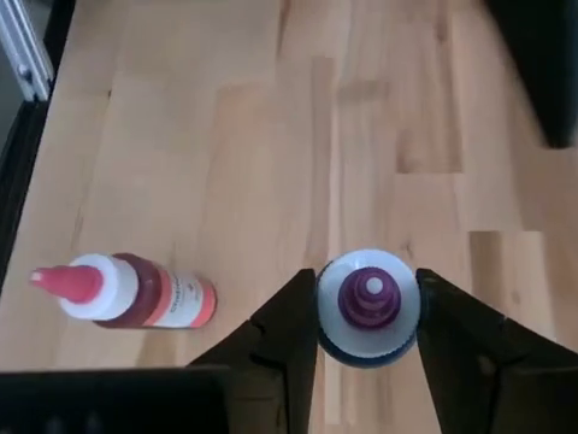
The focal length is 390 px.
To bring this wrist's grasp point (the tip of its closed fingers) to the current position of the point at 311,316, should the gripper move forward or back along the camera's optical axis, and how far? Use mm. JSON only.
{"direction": "back", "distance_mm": 24}

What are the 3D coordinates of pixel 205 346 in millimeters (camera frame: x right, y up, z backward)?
(-51, -81, -249)

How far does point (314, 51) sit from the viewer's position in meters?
0.299

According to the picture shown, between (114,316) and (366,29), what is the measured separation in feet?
0.847

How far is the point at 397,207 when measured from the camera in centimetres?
24.8

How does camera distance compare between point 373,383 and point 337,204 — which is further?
point 337,204

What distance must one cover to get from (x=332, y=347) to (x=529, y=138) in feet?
0.733

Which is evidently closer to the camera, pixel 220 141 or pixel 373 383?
pixel 373 383

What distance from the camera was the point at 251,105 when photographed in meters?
0.296

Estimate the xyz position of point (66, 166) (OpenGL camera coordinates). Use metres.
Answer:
(-0.167, 0.038, -0.316)

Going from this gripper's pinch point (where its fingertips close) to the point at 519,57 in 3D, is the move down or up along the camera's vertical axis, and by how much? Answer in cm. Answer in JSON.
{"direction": "up", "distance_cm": 7.1}

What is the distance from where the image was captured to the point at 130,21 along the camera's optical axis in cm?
35.0

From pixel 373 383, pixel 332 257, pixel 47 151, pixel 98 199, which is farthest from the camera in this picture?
pixel 47 151

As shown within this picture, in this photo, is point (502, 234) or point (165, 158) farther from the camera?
point (165, 158)

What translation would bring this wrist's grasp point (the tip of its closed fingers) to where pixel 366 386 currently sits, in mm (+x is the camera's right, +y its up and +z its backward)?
(22, -79, -114)

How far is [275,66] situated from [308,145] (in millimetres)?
74

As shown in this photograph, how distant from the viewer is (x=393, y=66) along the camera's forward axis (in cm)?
27.9

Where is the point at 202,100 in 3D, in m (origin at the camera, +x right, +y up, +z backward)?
(-0.064, 0.089, -0.307)

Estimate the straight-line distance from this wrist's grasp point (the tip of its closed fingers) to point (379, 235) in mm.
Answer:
143

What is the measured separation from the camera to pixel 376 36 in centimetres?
29.0

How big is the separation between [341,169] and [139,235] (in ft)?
0.485

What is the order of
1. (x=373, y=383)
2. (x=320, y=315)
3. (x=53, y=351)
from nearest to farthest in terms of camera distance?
(x=320, y=315)
(x=373, y=383)
(x=53, y=351)

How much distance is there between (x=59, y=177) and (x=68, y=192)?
0.016 metres

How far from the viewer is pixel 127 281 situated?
0.174 meters

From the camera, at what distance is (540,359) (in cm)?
5.5

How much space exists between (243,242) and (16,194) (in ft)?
0.606

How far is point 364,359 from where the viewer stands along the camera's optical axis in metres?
0.095
